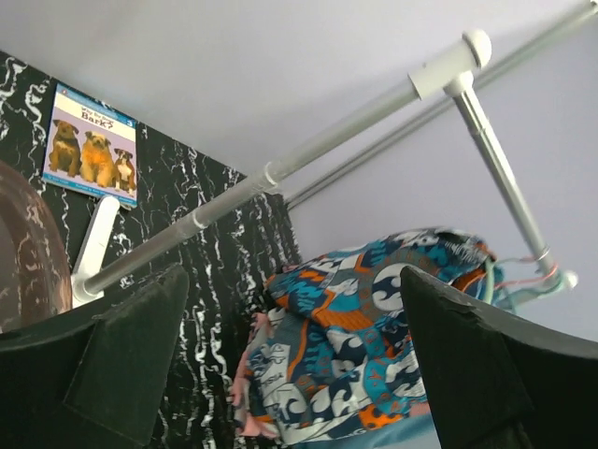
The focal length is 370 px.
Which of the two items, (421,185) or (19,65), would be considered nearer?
(19,65)

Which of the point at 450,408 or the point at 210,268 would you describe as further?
the point at 210,268

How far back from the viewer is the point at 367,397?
471mm

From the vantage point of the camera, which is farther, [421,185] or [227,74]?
[421,185]

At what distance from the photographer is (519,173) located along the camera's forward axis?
2.890 feet

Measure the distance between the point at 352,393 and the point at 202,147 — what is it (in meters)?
0.70

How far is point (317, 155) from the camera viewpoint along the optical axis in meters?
0.35

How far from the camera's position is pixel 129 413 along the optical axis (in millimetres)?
97

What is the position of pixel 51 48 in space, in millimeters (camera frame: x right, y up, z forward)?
(-433, 313, 627)

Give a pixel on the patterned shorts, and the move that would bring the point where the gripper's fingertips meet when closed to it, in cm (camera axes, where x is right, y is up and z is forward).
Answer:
(375, 326), offset (12.2, -13.9, 43.5)

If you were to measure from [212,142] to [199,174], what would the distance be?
96 millimetres

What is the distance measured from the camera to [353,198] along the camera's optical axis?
1122mm

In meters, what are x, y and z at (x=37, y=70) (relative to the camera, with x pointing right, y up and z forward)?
(-0.474, 0.284, 0.650)

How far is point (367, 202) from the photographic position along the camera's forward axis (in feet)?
3.59

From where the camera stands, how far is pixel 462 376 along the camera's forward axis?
9.6cm

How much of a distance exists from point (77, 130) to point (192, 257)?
1.022ft

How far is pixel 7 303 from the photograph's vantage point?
1.448 feet

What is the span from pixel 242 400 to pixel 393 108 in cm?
54.6
